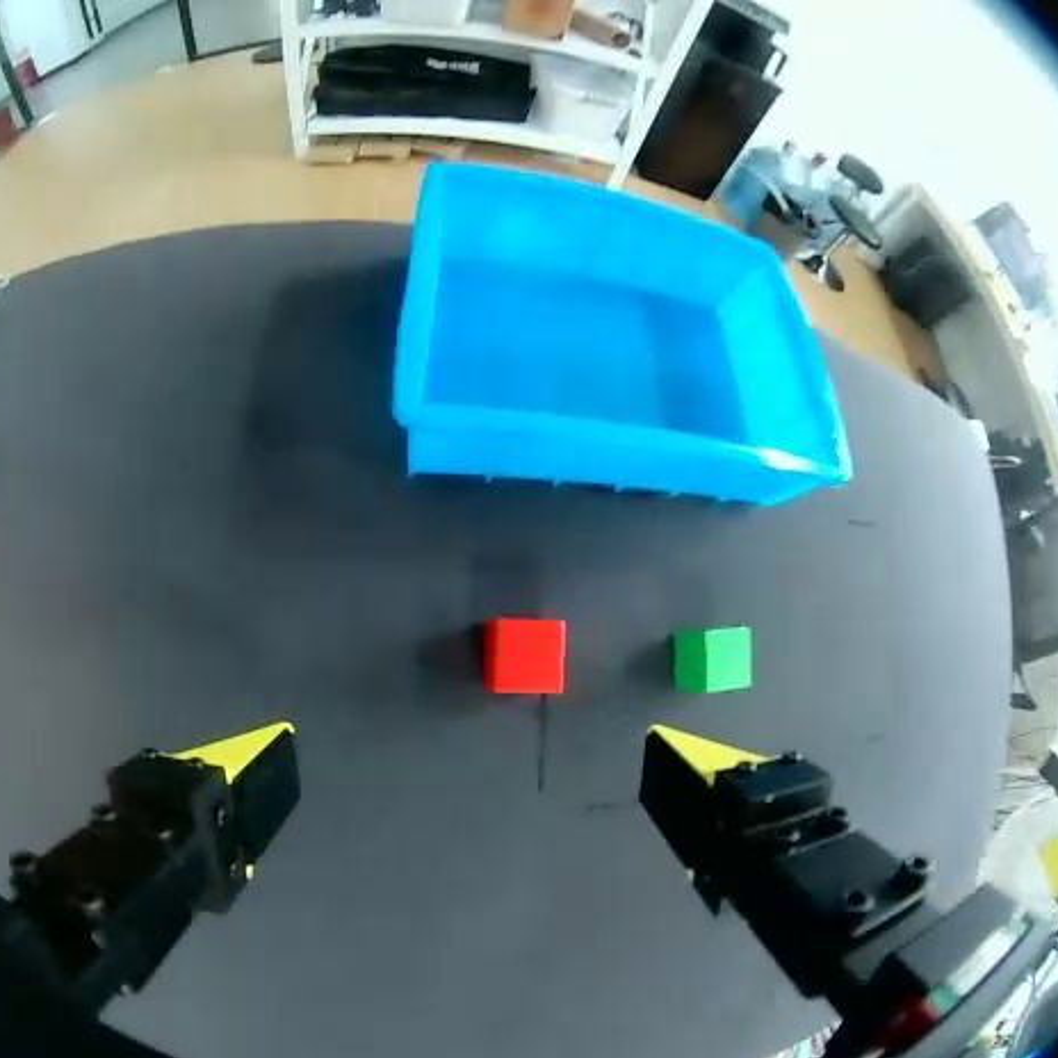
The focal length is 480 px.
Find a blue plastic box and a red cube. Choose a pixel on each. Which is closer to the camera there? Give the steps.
Blue plastic box: pixel (596, 336), depth: about 25.9 cm
Red cube: pixel (525, 650), depth: about 19.3 cm
Depths: 19.3 < 25.9
Closer: red cube
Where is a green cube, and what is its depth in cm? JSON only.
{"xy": [712, 660], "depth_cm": 20.2}
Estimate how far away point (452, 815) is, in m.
0.199
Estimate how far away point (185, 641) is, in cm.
19.9
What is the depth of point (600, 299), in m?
0.265
